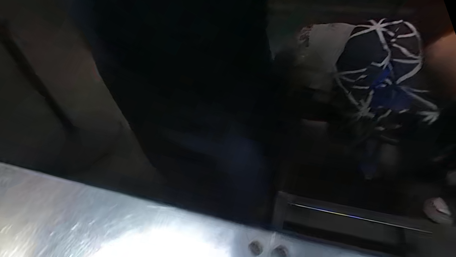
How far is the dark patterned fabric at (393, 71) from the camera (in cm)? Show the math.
Opposite edges: (382, 19), (381, 120)
Real size ≈ 21.1 cm
Size in pixels = √((382 - 381)² + (120 - 19)²) = 101 px
Focal length ≈ 260 px
Depth = focal length · real size / size in pixels = 260 · 21.1 / 101 = 54.3 cm
